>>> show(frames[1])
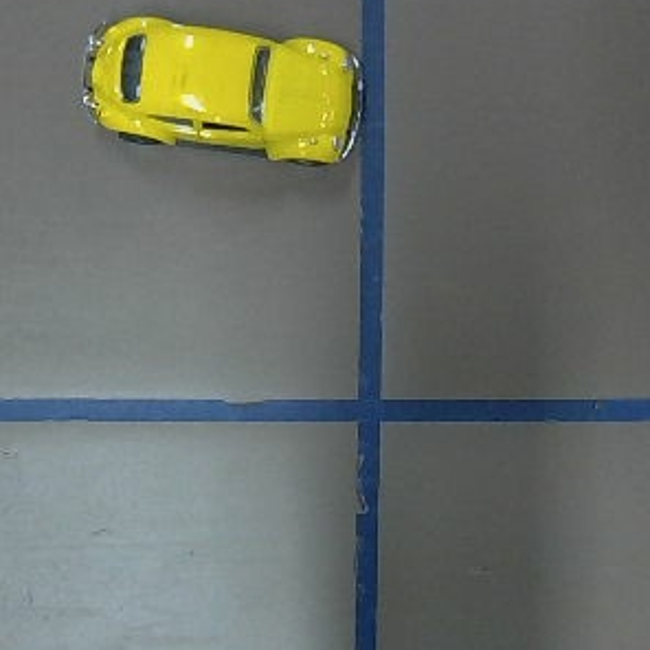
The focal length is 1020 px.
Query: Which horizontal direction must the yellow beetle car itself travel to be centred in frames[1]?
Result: right
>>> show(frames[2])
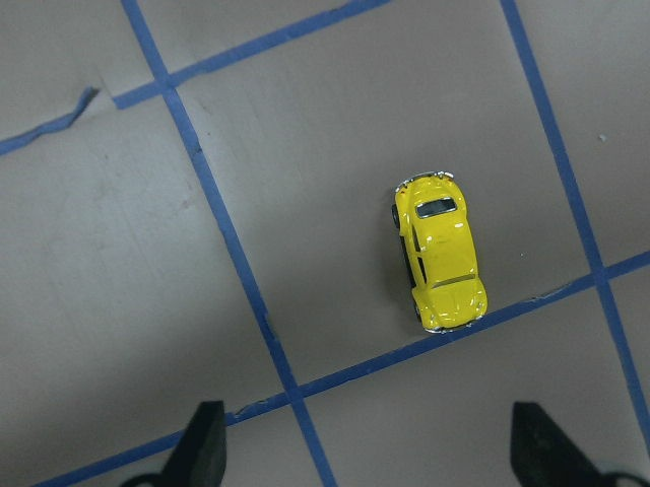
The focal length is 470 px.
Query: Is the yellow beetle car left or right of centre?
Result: right
